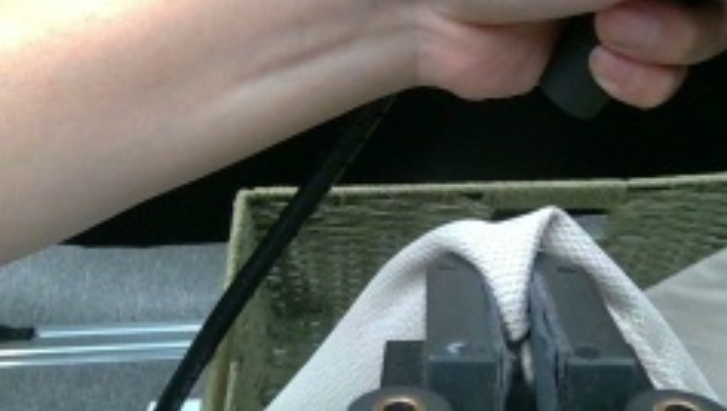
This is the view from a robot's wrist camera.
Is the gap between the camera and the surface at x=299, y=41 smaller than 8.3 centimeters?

no

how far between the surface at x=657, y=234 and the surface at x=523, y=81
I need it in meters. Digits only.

0.293

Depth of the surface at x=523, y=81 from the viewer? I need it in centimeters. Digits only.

18.7

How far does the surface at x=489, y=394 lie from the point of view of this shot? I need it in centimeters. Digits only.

7.6

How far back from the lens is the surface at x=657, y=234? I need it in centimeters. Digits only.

43.1

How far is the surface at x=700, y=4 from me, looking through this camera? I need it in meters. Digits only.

0.157

